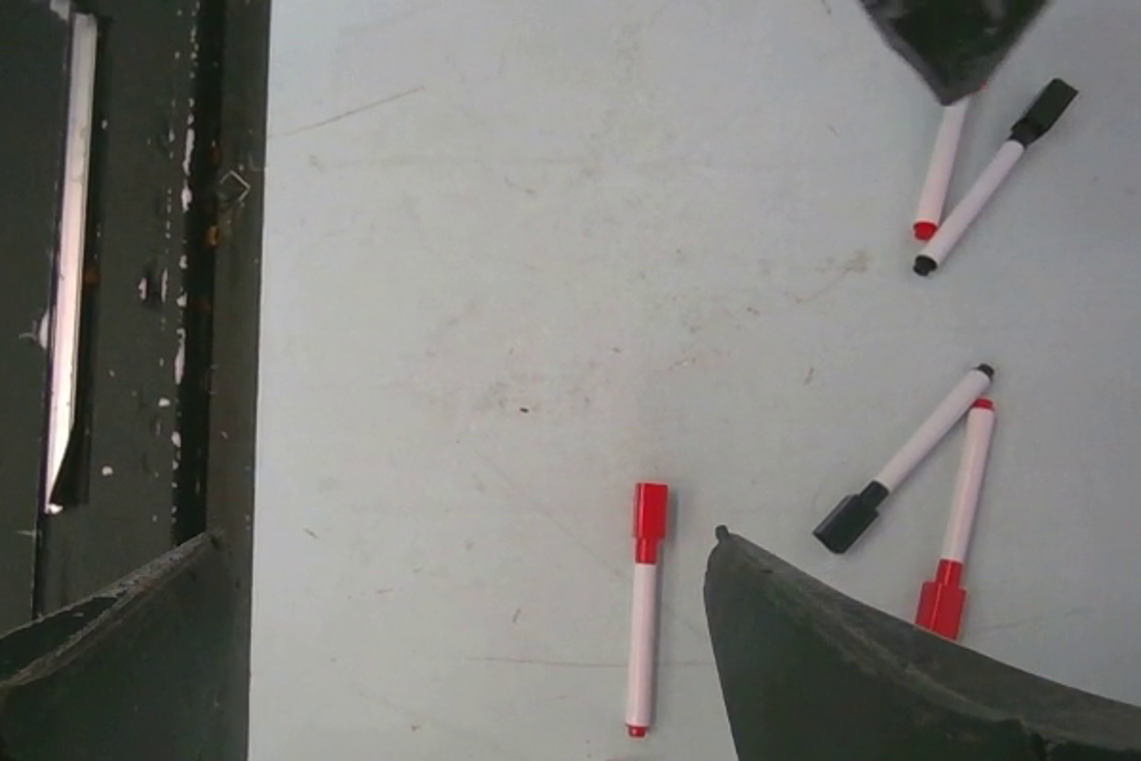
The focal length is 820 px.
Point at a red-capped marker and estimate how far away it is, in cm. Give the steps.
Location: (651, 503)
Opposite edges: (636, 737), (652, 485)
Size in pixels = √((652 − 636)² + (737 − 485)²) = 253 px
Actual size ≈ 10.4 cm
Depth = focal length × actual size / size in pixels = 820 × 10.4 / 253 = 33.7 cm
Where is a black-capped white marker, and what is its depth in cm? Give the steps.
Location: (1060, 94)
Opposite edges: (915, 271), (1067, 83)
Size in pixels = √((1067 − 915)² + (271 − 83)²) = 242 px
Actual size ≈ 10.7 cm
Depth = focal length × actual size / size in pixels = 820 × 10.7 / 242 = 36.3 cm
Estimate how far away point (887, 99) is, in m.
0.37
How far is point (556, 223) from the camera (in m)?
0.37
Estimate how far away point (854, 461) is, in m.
0.35
